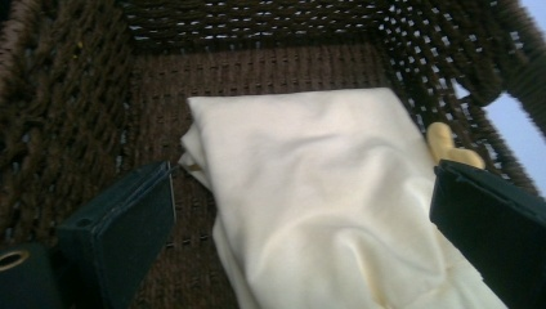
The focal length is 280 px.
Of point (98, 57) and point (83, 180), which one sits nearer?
point (83, 180)

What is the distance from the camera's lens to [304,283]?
0.135 m

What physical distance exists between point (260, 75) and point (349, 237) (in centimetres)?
17.5

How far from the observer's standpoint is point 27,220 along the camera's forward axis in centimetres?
11.7

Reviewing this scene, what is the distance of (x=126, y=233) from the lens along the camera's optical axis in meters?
0.063

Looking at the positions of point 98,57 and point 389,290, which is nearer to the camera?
point 389,290

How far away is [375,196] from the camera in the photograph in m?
0.170

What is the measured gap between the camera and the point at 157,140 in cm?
22.4

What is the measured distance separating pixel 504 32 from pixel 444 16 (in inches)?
2.08

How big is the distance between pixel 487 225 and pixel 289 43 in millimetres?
256

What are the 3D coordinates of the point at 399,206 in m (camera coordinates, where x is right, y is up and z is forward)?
(0.073, -0.030, 0.161)

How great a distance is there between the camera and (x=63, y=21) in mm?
151

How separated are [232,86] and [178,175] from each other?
0.312 ft

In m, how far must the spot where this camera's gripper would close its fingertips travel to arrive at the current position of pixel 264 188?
0.058

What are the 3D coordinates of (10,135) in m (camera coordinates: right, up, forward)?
(-0.107, 0.008, 0.113)

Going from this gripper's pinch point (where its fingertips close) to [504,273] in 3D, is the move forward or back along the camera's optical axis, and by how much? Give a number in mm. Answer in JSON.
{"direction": "back", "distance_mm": 46}

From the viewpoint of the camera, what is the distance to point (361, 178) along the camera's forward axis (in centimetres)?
17.8

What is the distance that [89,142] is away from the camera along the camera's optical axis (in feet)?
0.540

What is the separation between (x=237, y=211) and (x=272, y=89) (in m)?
0.135

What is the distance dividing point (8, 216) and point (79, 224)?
0.273 feet

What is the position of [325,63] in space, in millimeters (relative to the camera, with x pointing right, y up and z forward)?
(52, 90, 278)

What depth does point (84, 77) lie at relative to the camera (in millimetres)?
164

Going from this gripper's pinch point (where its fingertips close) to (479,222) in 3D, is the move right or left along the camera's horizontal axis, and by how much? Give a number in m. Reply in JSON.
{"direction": "right", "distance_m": 0.045}

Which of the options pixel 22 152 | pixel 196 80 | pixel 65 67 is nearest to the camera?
pixel 22 152

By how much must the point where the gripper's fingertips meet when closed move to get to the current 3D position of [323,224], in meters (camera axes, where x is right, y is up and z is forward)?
(0.018, -0.031, 0.040)

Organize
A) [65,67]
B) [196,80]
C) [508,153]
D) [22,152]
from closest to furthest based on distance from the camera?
[22,152]
[65,67]
[508,153]
[196,80]

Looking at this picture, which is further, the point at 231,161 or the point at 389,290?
the point at 231,161
